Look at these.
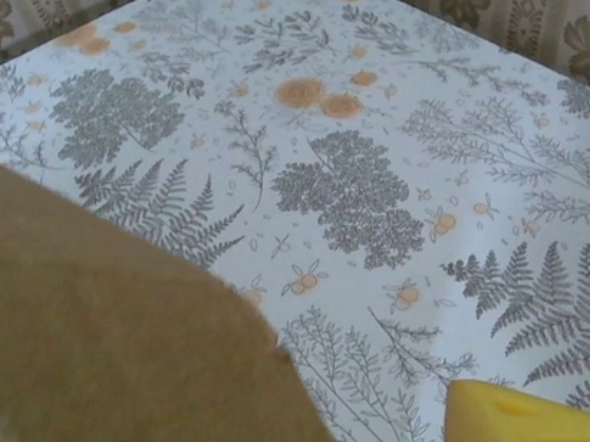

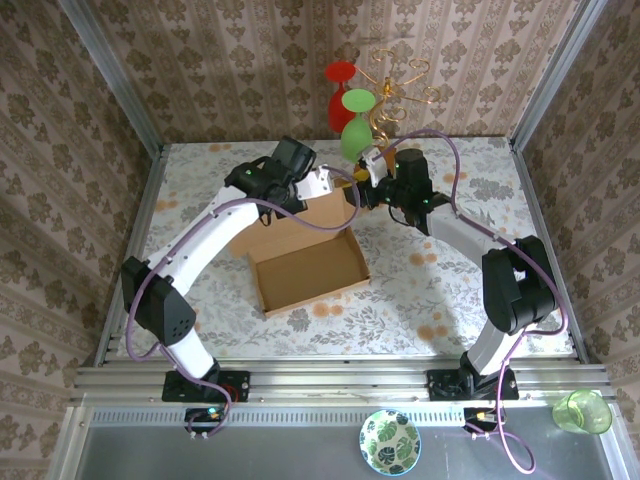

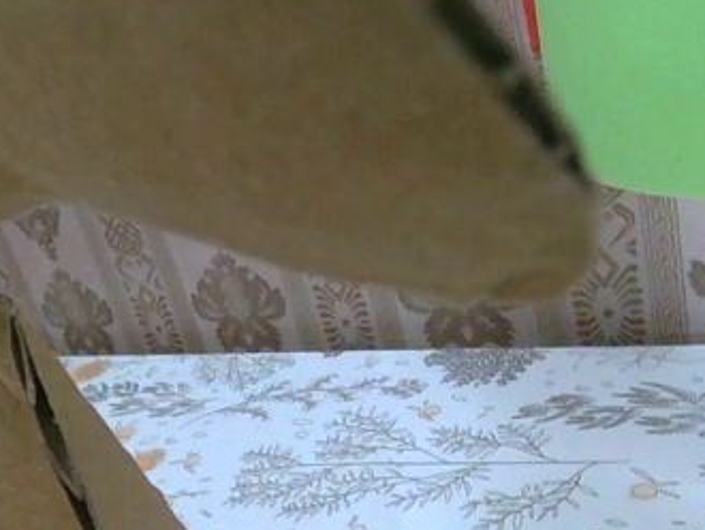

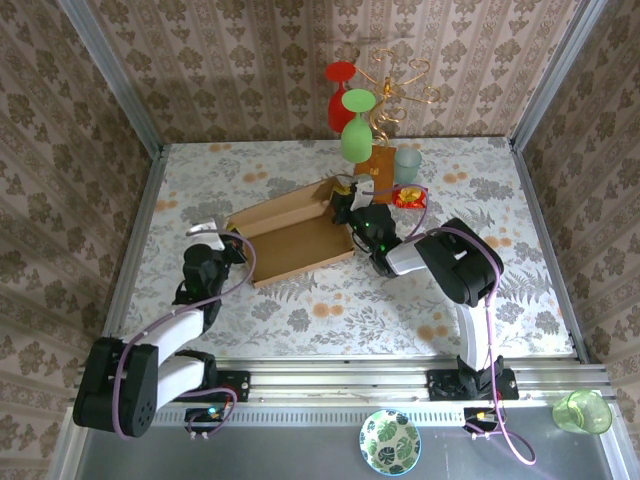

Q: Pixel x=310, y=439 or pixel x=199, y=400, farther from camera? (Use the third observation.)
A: pixel x=199, y=400
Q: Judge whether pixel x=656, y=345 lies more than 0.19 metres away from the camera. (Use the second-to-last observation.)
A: yes
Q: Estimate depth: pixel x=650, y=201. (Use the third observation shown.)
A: roughly 0.391 metres
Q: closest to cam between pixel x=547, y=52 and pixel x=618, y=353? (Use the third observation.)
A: pixel x=547, y=52
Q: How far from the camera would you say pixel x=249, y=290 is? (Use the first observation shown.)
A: roughly 0.349 metres
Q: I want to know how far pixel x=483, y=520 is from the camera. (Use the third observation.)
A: roughly 0.317 metres
